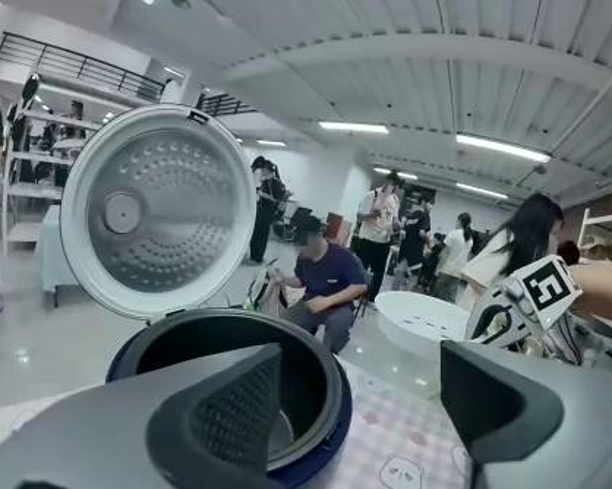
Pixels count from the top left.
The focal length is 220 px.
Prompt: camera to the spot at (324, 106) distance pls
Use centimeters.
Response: Maybe 341.2 centimeters.

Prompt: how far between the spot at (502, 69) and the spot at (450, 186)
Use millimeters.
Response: Close to 3269 millimeters.

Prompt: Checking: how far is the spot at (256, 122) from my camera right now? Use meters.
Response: It's roughly 4.551 meters from the lens.

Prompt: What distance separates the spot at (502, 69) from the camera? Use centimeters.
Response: Close to 121.2 centimeters.

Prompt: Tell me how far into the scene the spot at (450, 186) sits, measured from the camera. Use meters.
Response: 4.138 meters.

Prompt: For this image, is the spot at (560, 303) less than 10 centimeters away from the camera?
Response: nope

